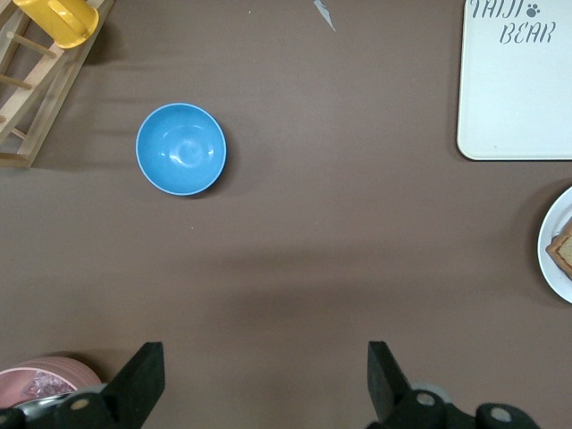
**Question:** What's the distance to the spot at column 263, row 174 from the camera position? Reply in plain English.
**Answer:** The spot at column 263, row 174 has a depth from the camera of 56.0 cm.

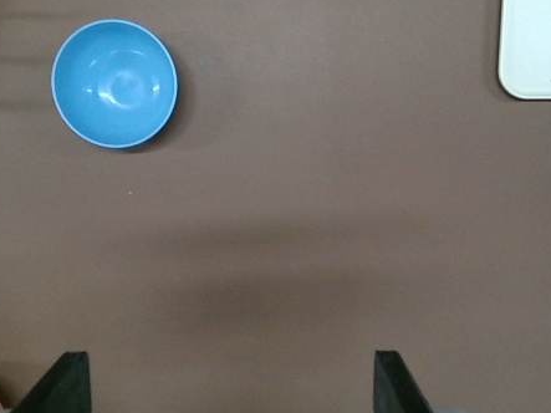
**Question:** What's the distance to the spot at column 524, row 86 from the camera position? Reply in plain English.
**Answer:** The spot at column 524, row 86 has a depth from the camera of 55.0 cm.

